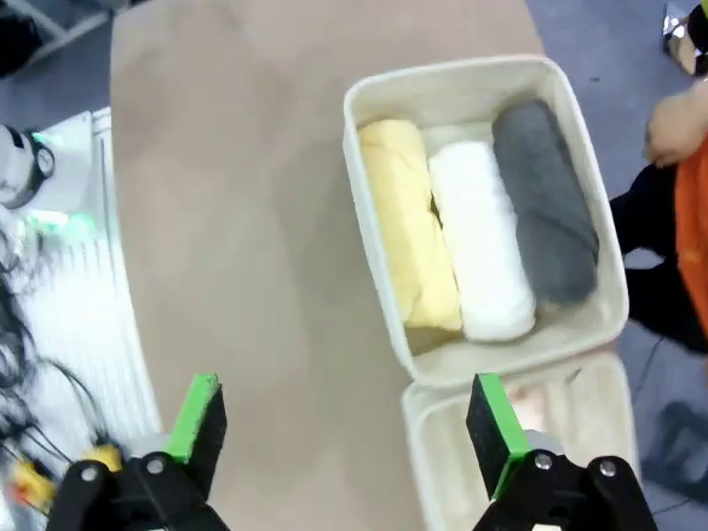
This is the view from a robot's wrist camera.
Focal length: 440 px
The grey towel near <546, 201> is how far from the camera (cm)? 38.2 cm.
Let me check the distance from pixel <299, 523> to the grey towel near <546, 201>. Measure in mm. 475 mm.
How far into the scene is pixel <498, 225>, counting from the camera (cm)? 41.8 cm.
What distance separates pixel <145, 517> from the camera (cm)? 8.4 cm.
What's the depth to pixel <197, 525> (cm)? 7.3 cm.
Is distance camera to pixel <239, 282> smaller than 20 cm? No.
